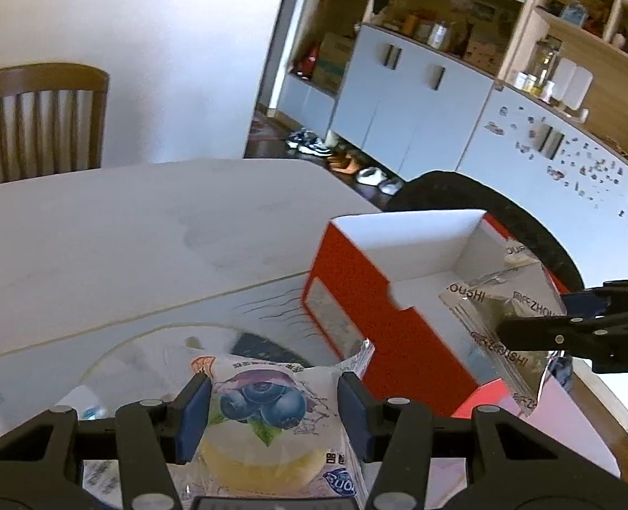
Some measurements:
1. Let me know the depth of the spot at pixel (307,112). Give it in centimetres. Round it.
296
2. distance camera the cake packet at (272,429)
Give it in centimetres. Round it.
13
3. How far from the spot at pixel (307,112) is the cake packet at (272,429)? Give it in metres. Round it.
3.05
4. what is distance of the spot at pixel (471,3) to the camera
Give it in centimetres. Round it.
209
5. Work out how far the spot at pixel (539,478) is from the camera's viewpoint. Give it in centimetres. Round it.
6
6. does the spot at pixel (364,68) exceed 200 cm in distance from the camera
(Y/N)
Y.
